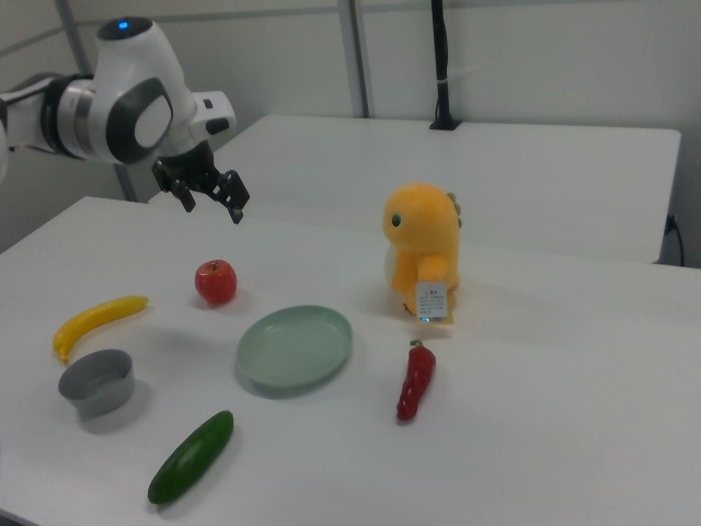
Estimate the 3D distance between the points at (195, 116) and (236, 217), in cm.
19.7
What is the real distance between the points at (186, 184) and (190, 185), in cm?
1.1
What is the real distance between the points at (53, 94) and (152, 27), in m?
0.14
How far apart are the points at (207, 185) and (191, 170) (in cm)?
5.0
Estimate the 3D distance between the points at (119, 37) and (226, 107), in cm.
17.9
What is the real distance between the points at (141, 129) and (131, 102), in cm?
3.3
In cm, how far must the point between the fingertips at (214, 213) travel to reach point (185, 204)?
4.8
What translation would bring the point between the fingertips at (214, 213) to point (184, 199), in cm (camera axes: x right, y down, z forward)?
-4.6, -2.1, -0.9
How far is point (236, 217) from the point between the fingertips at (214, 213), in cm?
5.2
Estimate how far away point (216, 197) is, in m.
1.01
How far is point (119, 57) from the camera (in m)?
0.79
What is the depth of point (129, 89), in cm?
79.5
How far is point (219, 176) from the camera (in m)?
0.99
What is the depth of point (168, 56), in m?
0.84
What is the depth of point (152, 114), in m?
0.81
